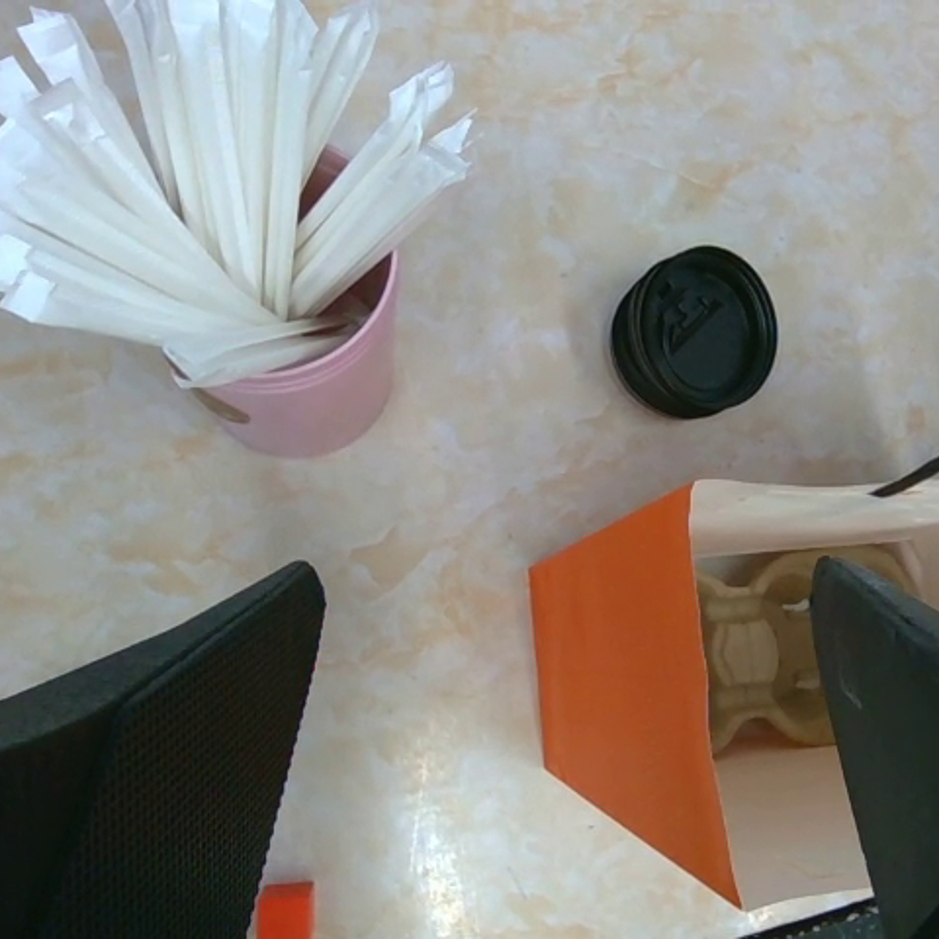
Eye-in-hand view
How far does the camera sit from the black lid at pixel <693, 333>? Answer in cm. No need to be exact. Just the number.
49
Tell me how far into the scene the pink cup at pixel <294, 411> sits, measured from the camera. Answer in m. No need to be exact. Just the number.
0.37
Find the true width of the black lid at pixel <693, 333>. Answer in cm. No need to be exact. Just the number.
10
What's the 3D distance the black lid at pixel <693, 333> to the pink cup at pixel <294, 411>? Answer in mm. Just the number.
231
